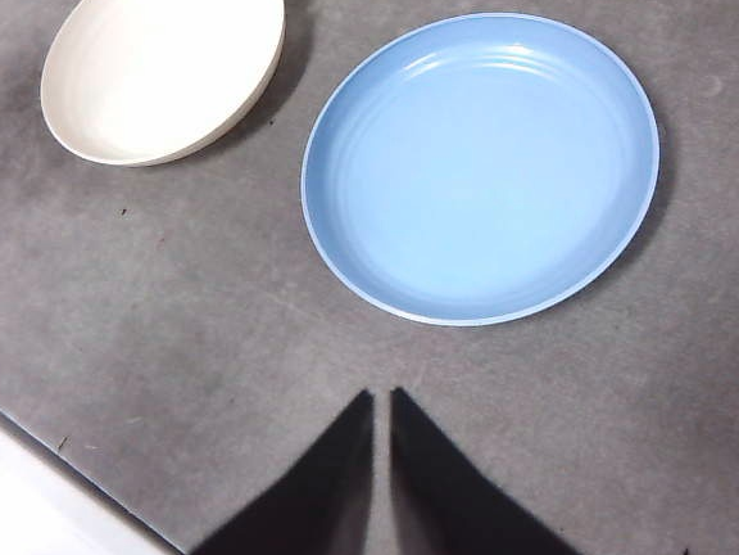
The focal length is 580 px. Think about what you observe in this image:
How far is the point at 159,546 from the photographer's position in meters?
0.32

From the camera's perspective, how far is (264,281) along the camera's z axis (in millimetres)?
364

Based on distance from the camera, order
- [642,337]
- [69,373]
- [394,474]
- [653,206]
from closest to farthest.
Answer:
[394,474] → [642,337] → [653,206] → [69,373]

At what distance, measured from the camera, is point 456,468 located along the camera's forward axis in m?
0.09

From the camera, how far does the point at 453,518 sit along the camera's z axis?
0.07m

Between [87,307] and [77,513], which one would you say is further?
[87,307]

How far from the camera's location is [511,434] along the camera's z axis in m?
0.29

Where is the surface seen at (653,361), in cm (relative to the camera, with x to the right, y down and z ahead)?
(14.1, 4.2, 28.7)

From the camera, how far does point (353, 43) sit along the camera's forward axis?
16.18 inches

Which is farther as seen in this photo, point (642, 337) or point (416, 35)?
point (416, 35)

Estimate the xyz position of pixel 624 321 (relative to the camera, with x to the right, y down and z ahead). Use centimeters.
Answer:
(13.1, 2.3, 29.8)

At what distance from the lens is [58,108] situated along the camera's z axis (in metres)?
0.43

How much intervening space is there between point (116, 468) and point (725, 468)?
1.061 feet

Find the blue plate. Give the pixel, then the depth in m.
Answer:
(479, 167), 0.346 m

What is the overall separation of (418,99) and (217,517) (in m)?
0.28

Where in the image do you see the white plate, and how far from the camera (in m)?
[164, 59], 0.447 m

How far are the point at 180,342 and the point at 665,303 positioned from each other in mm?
280

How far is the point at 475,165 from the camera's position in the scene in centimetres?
34.7

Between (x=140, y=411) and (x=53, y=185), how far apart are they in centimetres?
20.1
